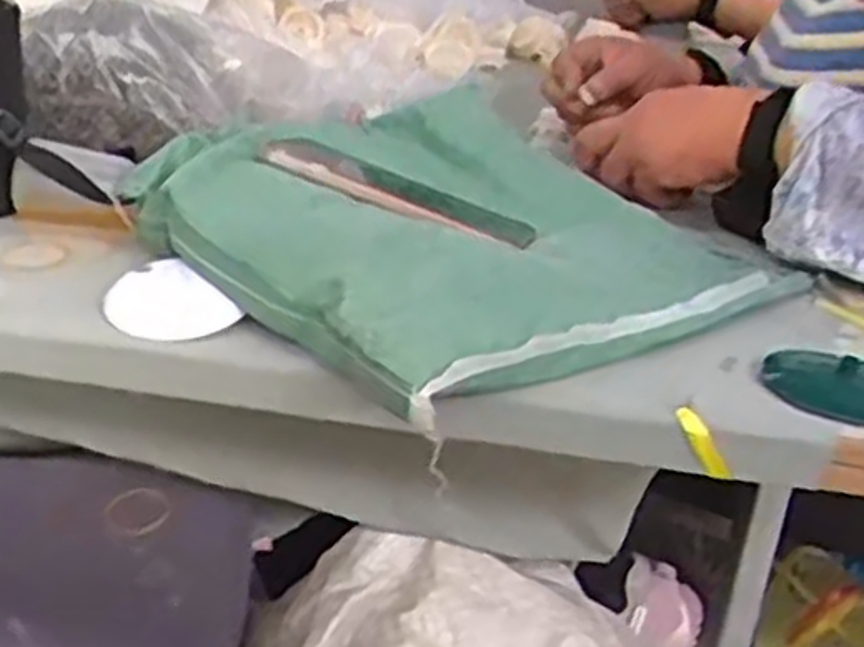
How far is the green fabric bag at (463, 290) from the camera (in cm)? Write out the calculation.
Edges: (121, 189), (809, 286)
Real size ≈ 41.4 cm
Size in the image = √((809 − 121)² + (286 − 189)²) = 695 px
Focal length ≈ 1070 px
Depth = focal length × real size ÷ size in the image = 1070 × 41.4 ÷ 695 = 63.7 cm
